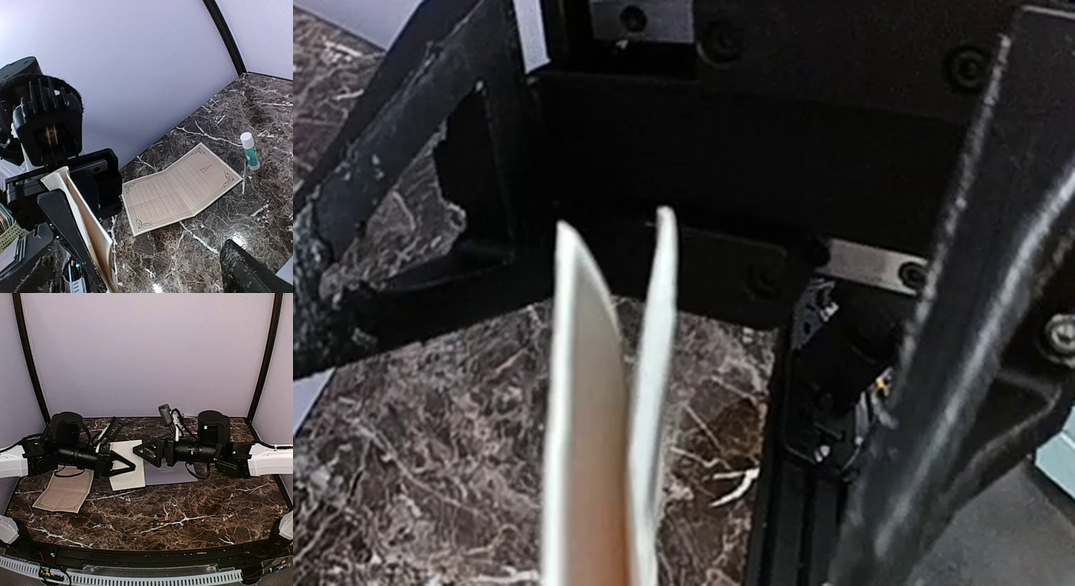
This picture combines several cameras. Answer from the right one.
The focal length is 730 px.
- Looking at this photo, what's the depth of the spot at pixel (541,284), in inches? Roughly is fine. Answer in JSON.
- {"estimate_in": 6}
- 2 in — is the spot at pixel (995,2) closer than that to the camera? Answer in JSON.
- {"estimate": false}
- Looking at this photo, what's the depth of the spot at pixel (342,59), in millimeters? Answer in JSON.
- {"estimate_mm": 598}
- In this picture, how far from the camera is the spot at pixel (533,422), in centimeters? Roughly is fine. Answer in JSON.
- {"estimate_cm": 42}
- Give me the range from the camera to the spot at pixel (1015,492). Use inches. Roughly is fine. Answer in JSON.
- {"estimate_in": 26}
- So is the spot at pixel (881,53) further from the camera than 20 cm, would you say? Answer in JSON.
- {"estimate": false}
